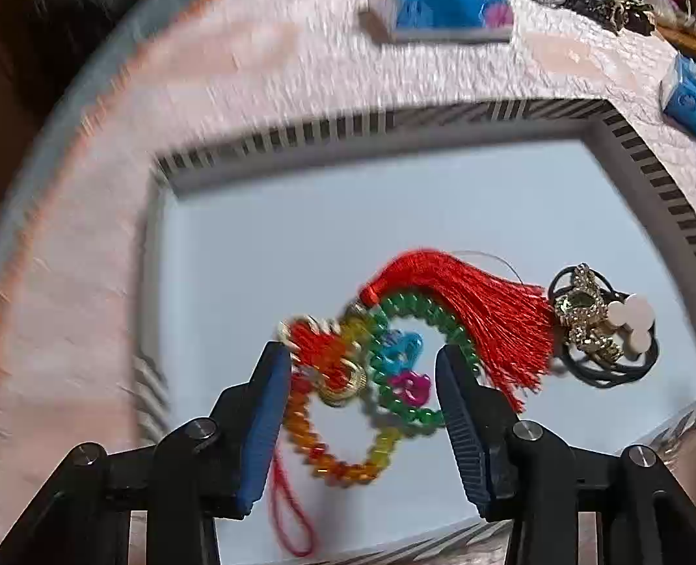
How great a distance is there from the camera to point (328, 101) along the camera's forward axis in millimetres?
286

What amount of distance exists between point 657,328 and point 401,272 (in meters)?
0.168

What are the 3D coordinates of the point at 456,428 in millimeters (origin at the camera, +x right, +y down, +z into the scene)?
(27, 38, 95)

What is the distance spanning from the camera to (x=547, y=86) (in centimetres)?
30.4

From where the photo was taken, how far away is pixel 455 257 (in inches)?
8.59

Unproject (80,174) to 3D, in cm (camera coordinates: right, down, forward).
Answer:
(-21.5, -8.3, 26.0)

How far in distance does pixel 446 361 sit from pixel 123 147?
29.2 cm

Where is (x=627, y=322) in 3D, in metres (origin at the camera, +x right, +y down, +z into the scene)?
(0.160, 0.025, 0.189)

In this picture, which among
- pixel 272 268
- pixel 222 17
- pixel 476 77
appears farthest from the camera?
pixel 222 17

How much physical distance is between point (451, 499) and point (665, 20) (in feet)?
7.430

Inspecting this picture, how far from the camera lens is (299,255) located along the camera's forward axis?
22.0cm

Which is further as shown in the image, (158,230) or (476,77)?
(476,77)

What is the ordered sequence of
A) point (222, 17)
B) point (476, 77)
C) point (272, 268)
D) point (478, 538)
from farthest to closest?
point (222, 17)
point (476, 77)
point (272, 268)
point (478, 538)

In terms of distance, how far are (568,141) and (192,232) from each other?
27.9cm

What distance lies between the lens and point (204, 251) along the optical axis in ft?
0.729

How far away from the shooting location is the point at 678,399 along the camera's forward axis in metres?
0.171

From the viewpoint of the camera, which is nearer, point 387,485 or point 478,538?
point 478,538

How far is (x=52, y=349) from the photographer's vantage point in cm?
19.5

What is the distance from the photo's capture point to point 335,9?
36.8 centimetres

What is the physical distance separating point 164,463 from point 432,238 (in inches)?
7.40

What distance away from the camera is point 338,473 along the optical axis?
0.167m

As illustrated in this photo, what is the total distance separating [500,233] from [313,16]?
315 millimetres

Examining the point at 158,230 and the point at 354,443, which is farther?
the point at 158,230
